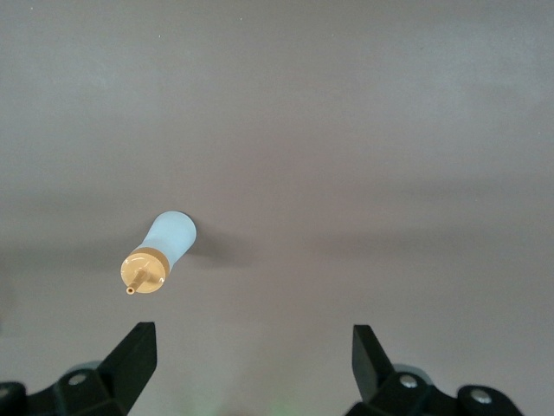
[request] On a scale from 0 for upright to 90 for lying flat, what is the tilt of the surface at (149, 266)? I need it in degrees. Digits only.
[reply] 77
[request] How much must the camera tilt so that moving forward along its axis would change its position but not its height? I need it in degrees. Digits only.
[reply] 75
